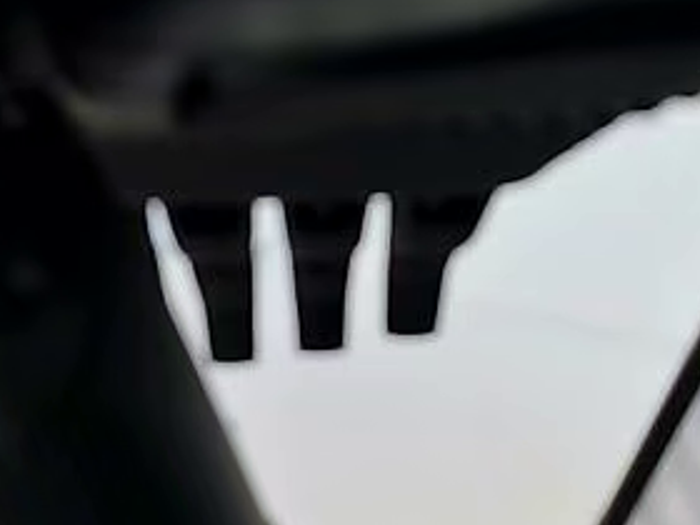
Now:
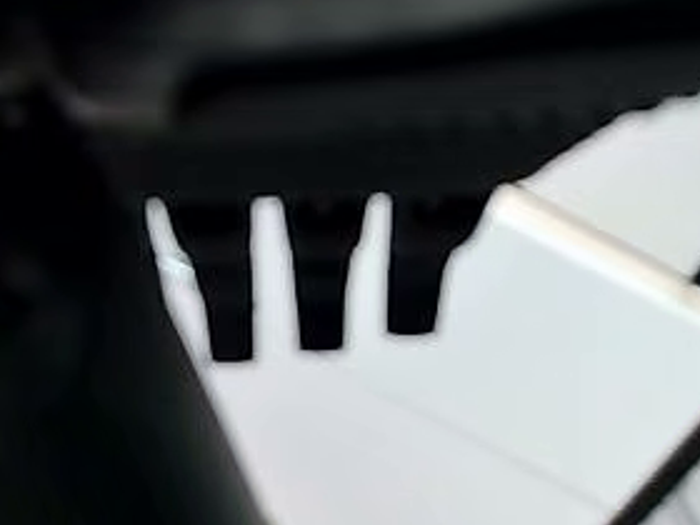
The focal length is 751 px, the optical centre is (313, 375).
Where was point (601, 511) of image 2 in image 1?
[676, 350]
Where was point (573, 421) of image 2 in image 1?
[618, 268]
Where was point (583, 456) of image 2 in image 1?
[638, 301]
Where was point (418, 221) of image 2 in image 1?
on the gripper
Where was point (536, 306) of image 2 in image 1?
hidden
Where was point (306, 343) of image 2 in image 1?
on the gripper
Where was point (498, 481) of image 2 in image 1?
[557, 353]
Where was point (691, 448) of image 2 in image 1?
out of view
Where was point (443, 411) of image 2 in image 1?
[481, 299]
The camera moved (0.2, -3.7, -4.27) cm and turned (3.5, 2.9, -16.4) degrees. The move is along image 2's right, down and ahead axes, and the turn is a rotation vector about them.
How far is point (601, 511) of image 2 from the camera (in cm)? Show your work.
Same point in image 1: (676, 350)
Lens distortion: small
Without the rotation = (676, 350) rotated by (-3.5, -2.9, 16.4) degrees = (618, 492)
Disparity in y = 492 - 511 = -19 px
Pixels from centre = 492 - 375 = 117 px
Depth = (focal length × move down - pixels from centre × move ahead) / disparity = (751 × (-3.7) - 117 × (-4.27)) / (-19) = (-2778.7 - (-499.59)) / (-19) = -2279.11 / (-19) = 120.0 cm
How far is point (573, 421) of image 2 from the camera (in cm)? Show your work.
Same point in image 1: (618, 268)
Lens distortion: small
Without the rotation = (618, 268) rotated by (-3.5, -2.9, 16.4) degrees = (585, 398)
Disparity in y = 398 - 421 = -23 px
Pixels from centre = 398 - 375 = 23 px
Depth = (focal length × move down - pixels from centre × move ahead) / disparity = (751 × (-3.7) - 23 × (-4.27)) / (-23) = (-2778.7 - (-98.21)) / (-23) = -2680.49 / (-23) = 116.5 cm
